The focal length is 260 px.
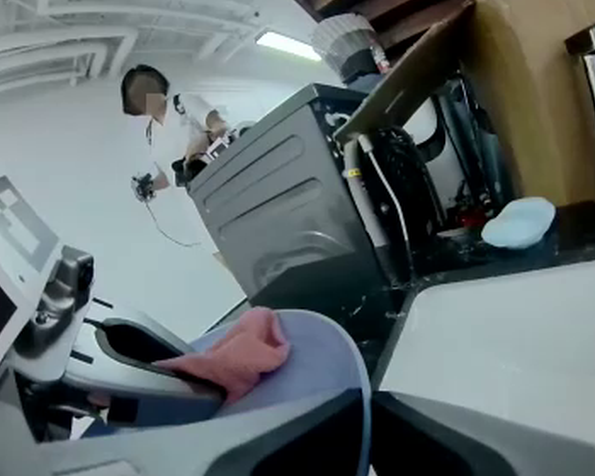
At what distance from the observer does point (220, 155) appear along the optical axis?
26.02 inches

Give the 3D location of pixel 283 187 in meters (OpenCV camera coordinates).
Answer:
(-0.033, -0.110, 0.580)

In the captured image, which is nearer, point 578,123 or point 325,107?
point 578,123

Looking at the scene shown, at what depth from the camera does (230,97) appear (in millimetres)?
2563

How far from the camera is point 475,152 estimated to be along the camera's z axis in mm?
1410

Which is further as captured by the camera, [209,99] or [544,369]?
[209,99]

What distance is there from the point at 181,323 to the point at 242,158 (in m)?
1.645

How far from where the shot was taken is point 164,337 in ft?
0.611

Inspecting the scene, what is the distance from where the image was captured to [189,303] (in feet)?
6.352

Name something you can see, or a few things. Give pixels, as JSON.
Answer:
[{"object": "cardboard box", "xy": [582, 7]}]

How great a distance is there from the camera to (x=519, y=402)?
8.4 cm

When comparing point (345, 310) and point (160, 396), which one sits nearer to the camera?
point (160, 396)

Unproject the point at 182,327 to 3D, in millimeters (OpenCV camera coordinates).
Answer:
(-867, 629, 1859)

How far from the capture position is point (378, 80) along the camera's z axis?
1.119 metres

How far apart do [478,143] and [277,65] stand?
9.288ft

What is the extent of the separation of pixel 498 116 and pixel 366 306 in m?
0.355

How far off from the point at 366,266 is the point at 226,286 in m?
2.009

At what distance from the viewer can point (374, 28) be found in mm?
1593
